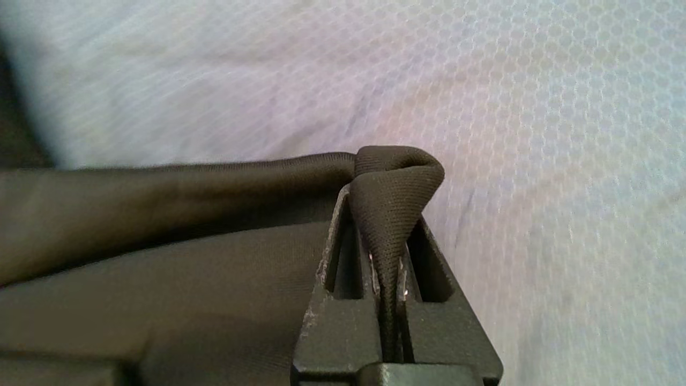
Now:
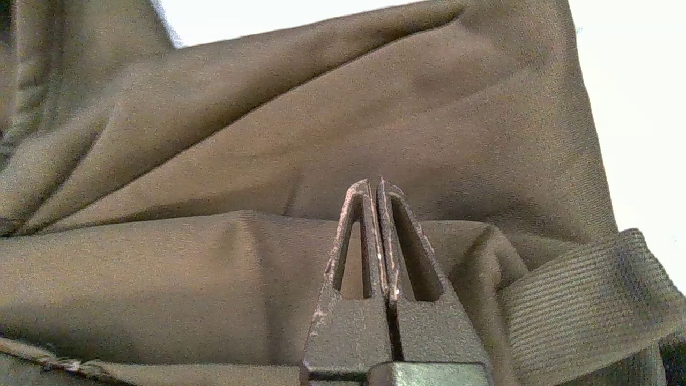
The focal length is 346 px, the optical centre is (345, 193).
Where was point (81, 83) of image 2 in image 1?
out of view
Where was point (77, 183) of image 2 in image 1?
out of view
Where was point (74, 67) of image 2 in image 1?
out of view
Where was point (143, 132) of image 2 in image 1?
out of view
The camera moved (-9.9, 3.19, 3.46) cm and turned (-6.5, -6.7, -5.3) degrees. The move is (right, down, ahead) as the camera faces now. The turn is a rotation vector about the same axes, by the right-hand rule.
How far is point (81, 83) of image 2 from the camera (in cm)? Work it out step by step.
Same point in image 1: out of view, so can't triangulate
Depth by eye ≈ 21.8 cm
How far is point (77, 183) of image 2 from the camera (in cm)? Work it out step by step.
Same point in image 1: out of view, so can't triangulate
Depth by eye ≈ 18.8 cm
